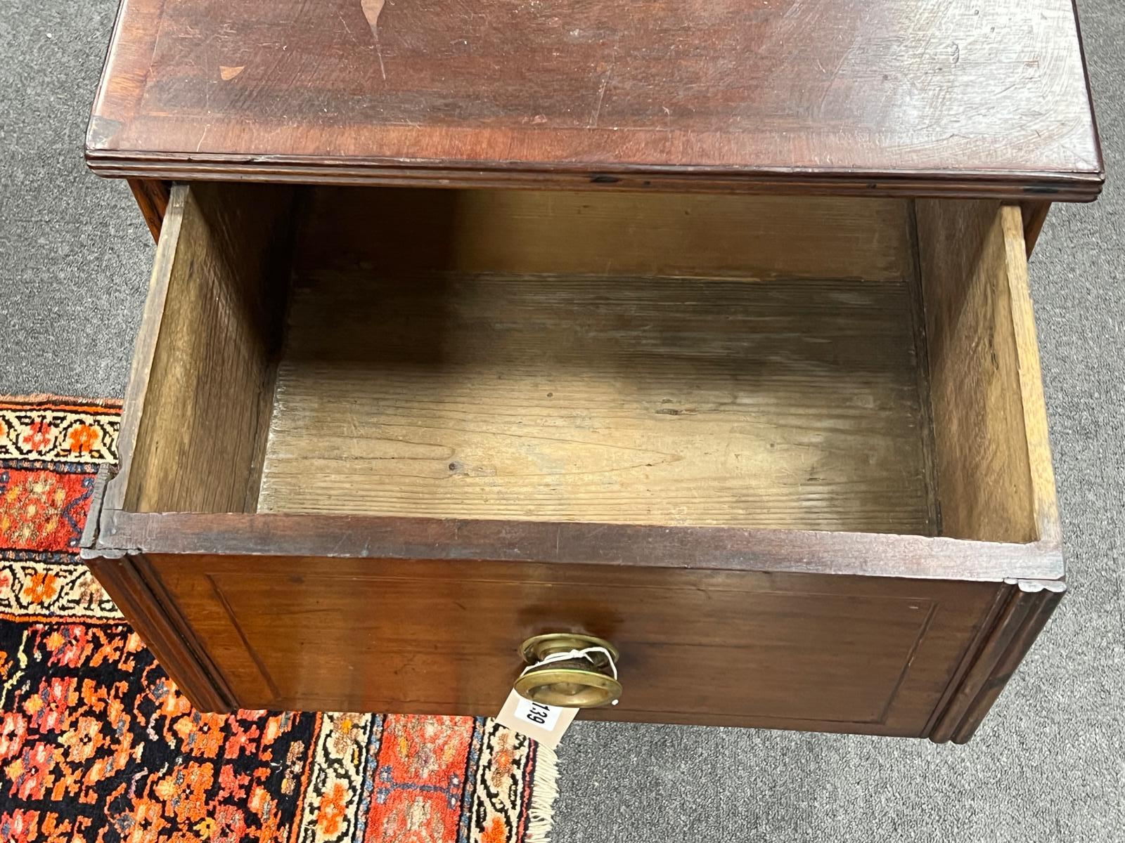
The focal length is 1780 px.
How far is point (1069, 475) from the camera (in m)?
1.069
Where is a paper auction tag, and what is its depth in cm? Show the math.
Pixel: (536, 719)
Opposite edges: (500, 709), (567, 728)
Apparent size = √((567 - 500)² + (728 - 709)²) = 70 px
Physical size ≈ 3.3 cm
Distance = focal length · physical size / apparent size = 1780 · 3.3 / 70 = 83.9 cm
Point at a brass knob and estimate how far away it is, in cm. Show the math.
Pixel: (568, 672)
Opposite edges: (526, 668), (616, 676)
Apparent size = √((616 - 526)² + (676 - 668)²) = 90 px
Physical size ≈ 3.9 cm
Distance = focal length · physical size / apparent size = 1780 · 3.9 / 90 = 77.1 cm
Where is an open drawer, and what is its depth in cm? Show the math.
Pixel: (584, 453)
Opposite edges: (125, 440), (1050, 466)
Apparent size = √((1050 - 125)² + (466 - 440)²) = 925 px
Physical size ≈ 46.4 cm
Distance = focal length · physical size / apparent size = 1780 · 46.4 / 925 = 89.3 cm
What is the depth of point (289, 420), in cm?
92.5
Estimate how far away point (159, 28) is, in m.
0.798
